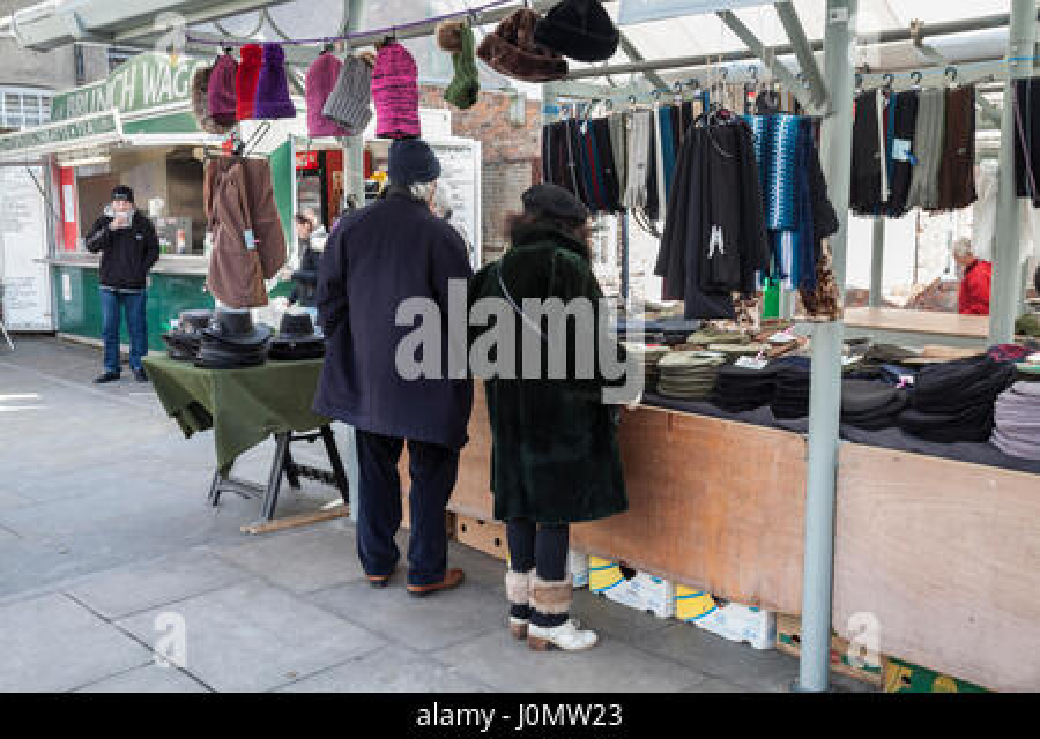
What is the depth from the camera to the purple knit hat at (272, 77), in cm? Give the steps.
Opposite edges: (274, 43), (274, 120)
Real size parallel to the image plane ≈ 37.7 cm
Size in the image = 120 - 43 = 77 px
Focal length ≈ 1010 px
Distance = focal length * real size / size in the image = 1010 * 37.7 / 77 = 494.5 cm
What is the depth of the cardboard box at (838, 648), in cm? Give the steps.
Opposite edges: (775, 628), (882, 672)
Real size parallel to the image plane ≈ 39.1 cm
Size in the image = sqrt((882 - 775)^2 + (672 - 628)^2) = 116 px
Distance = focal length * real size / size in the image = 1010 * 39.1 / 116 = 340.4 cm
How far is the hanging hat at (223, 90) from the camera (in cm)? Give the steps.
Opposite edges: (225, 53), (225, 128)
Real size parallel to the image plane ≈ 37.7 cm
Size in the image = 128 - 53 = 75 px
Distance = focal length * real size / size in the image = 1010 * 37.7 / 75 = 507.7 cm
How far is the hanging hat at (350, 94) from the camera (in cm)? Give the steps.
Opposite edges: (369, 61), (339, 128)
Real size parallel to the image plane ≈ 33.2 cm
Size in the image = sqrt((369 - 339)^2 + (128 - 61)^2) = 73 px
Distance = focal length * real size / size in the image = 1010 * 33.2 / 73 = 459.3 cm
